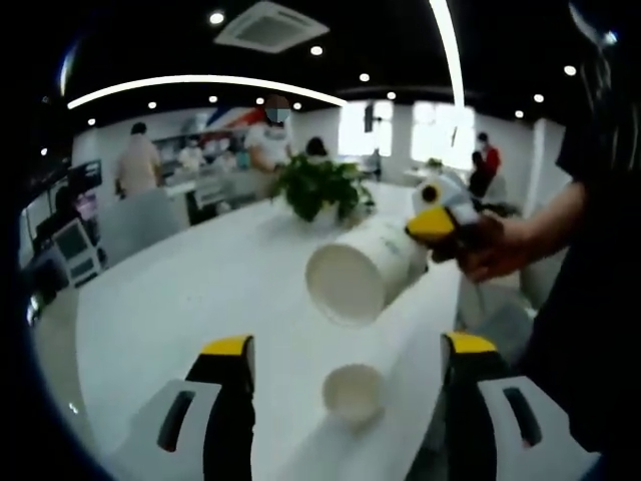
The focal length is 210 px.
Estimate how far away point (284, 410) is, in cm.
24.9
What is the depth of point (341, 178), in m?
0.762
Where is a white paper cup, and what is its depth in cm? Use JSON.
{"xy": [355, 276], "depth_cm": 12.2}
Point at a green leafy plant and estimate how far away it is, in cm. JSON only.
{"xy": [310, 185], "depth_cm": 71.9}
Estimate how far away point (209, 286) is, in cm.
51.4
